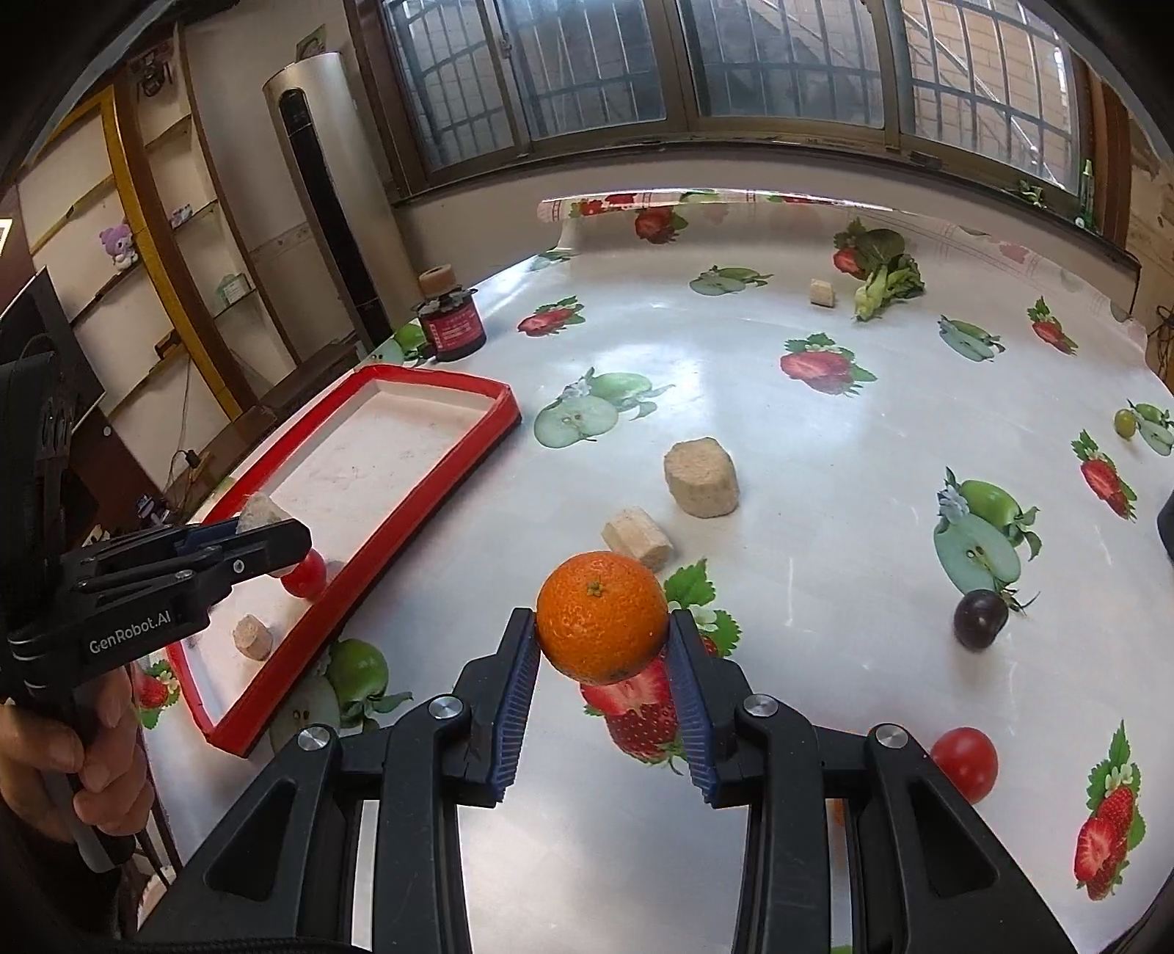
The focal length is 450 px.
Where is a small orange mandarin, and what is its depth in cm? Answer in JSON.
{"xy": [601, 614], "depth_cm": 10.8}
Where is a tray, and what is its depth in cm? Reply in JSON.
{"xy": [376, 455], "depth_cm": 32.4}
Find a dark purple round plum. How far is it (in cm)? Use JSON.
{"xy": [980, 614], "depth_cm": 14.0}
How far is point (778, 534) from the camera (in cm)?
21.4
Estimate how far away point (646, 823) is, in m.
0.139
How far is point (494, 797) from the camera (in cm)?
6.2
